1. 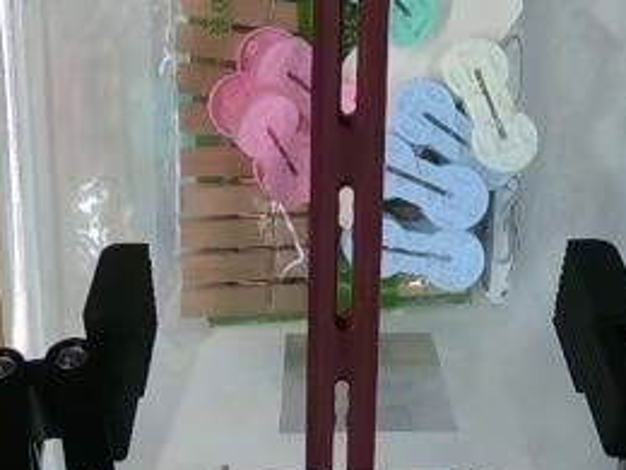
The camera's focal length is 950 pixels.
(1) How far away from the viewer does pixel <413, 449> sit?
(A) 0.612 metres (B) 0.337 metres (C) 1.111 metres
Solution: (B)
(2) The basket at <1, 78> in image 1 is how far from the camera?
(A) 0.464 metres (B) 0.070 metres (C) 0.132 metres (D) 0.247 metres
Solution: (D)
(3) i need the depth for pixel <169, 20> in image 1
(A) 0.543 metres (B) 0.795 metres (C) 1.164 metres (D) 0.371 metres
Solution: (D)
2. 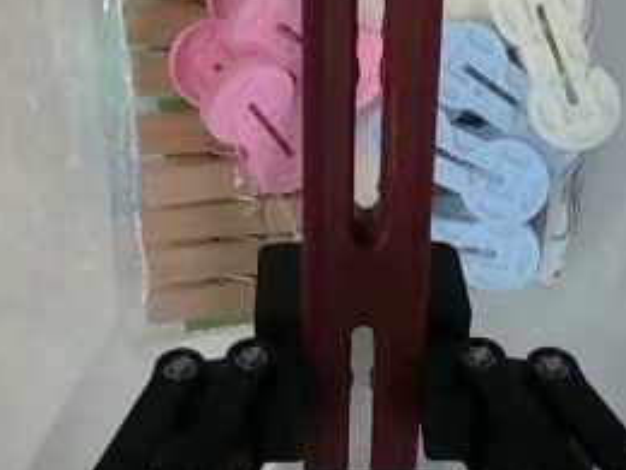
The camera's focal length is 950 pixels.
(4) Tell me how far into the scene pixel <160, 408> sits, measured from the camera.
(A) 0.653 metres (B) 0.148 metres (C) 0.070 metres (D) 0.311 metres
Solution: (B)
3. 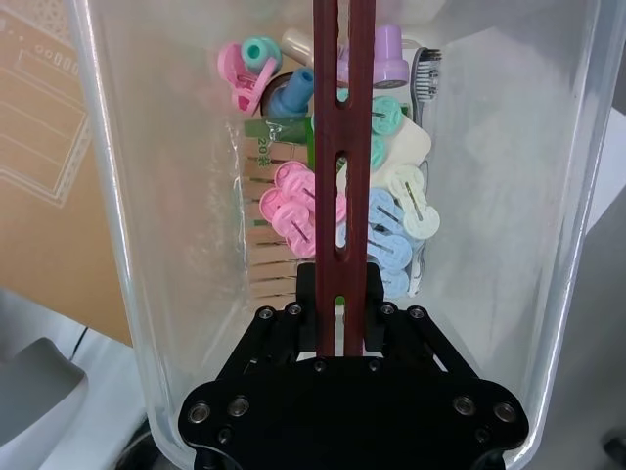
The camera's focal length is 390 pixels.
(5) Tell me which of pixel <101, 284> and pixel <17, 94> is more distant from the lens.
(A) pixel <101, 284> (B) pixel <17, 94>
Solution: (A)
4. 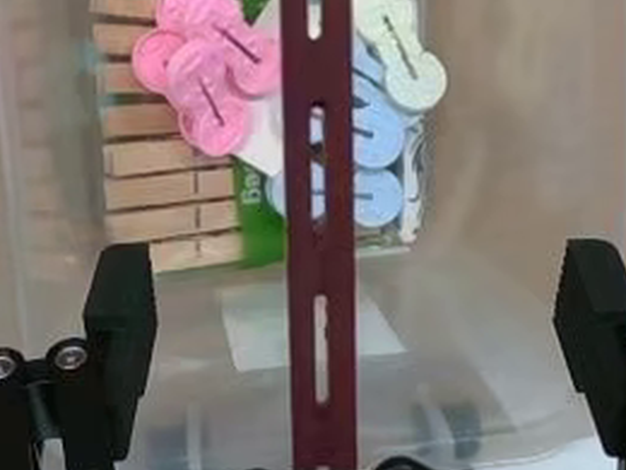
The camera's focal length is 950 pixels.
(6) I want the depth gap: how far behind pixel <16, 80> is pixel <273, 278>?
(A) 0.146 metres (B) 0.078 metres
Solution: (A)
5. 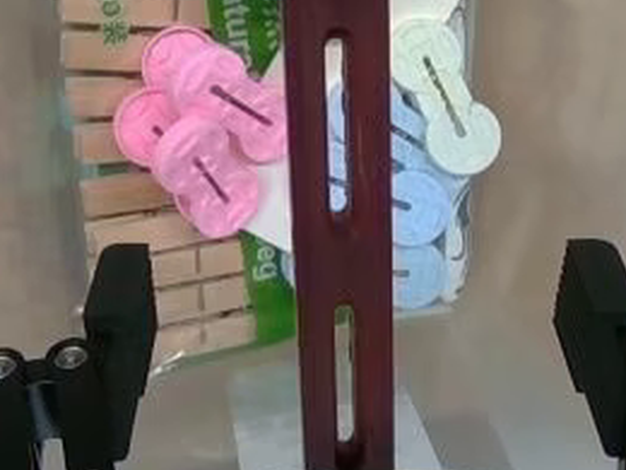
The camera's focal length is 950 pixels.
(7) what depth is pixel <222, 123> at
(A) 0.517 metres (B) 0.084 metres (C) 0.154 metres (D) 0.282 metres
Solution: (D)
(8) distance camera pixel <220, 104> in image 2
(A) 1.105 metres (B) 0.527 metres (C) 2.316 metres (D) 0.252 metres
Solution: (D)
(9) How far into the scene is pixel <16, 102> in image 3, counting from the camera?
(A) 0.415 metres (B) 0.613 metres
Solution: (A)
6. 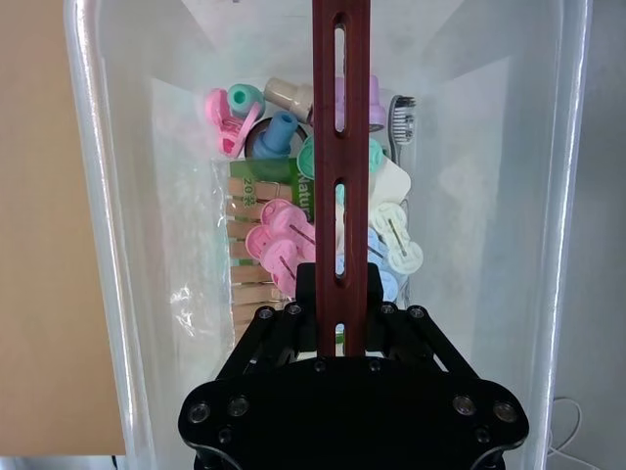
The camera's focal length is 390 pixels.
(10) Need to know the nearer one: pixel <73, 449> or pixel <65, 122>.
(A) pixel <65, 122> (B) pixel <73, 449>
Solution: (A)
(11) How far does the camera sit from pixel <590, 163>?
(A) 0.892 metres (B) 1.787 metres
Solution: (A)
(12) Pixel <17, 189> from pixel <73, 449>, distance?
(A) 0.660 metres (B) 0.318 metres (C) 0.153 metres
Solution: (B)
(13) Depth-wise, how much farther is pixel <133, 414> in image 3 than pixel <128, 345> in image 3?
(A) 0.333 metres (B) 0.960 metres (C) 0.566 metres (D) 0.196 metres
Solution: (A)
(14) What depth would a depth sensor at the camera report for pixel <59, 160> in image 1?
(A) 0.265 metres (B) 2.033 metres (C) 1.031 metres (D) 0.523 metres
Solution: (A)
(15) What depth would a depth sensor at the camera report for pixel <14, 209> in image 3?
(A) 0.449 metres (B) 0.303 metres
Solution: (A)
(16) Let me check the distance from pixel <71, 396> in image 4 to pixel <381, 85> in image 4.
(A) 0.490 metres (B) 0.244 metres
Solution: (B)
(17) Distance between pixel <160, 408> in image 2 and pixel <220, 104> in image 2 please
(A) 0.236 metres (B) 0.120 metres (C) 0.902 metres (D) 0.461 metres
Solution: (B)
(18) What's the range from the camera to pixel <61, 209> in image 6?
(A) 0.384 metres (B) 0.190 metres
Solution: (A)
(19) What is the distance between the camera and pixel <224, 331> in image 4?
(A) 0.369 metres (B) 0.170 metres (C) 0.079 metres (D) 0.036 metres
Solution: (A)
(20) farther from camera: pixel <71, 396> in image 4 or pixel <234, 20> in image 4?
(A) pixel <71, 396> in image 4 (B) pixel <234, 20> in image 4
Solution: (B)
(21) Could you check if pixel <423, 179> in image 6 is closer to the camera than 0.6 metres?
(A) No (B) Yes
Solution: (B)
